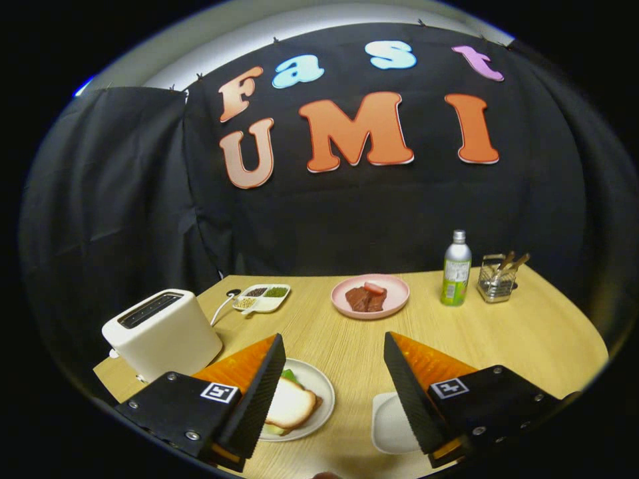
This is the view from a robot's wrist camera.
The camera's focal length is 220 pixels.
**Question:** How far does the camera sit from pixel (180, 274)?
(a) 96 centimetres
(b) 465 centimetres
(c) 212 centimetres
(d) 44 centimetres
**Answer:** a

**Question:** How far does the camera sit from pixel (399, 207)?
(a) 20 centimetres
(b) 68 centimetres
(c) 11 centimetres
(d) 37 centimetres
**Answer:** b

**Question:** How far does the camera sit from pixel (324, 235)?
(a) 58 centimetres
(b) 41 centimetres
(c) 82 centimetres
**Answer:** c

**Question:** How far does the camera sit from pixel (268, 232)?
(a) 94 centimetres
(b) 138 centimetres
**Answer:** a

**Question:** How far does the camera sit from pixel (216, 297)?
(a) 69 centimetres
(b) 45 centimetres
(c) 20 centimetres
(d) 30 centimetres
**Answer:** a

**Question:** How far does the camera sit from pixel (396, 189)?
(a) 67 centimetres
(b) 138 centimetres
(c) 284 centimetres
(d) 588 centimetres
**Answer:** a

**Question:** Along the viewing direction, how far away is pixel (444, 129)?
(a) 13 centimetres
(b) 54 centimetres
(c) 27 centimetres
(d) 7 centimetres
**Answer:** b

